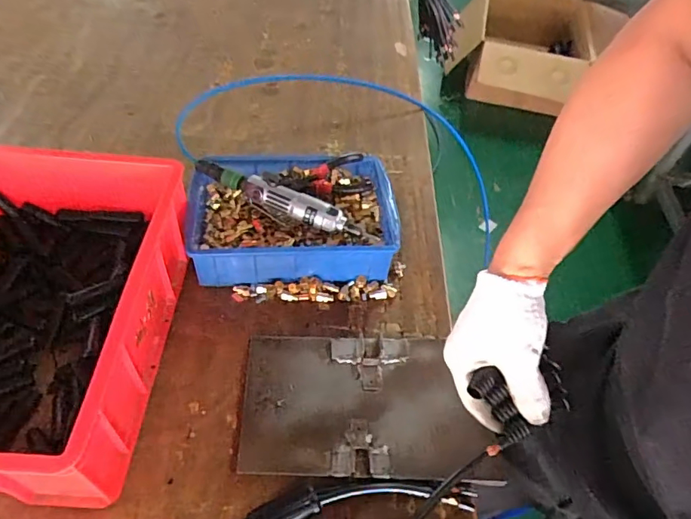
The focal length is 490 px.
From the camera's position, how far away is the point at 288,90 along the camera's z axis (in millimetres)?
1019

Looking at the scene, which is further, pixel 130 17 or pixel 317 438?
pixel 130 17

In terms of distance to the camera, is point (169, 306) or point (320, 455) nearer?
point (320, 455)

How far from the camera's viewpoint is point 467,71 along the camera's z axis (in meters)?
2.278

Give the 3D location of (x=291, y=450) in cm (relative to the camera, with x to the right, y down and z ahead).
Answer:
(-6.0, 21.3, 54.3)

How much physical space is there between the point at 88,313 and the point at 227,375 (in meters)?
0.192

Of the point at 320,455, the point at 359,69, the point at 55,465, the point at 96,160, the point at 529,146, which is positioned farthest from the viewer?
the point at 529,146

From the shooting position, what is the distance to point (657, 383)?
0.318 meters

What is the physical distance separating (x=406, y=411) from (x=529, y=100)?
205.5 cm

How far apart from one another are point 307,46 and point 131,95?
0.427 metres

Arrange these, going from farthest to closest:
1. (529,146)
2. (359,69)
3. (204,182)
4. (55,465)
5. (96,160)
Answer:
(529,146), (359,69), (204,182), (96,160), (55,465)

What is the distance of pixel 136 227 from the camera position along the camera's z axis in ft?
2.244

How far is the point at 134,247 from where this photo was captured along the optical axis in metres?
0.648

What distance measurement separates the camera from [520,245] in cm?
43.8

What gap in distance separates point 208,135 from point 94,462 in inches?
24.92

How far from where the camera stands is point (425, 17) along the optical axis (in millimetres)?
1774

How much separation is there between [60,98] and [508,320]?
37.04 inches

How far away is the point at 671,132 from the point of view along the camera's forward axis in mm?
405

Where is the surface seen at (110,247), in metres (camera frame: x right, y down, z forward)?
(-0.328, -0.017, 0.670)

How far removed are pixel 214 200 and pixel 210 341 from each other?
22.2cm

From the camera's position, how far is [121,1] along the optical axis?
1.241 m

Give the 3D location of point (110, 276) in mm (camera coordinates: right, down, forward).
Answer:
(-310, 22, 632)

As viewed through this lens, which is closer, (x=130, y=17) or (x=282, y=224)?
(x=282, y=224)
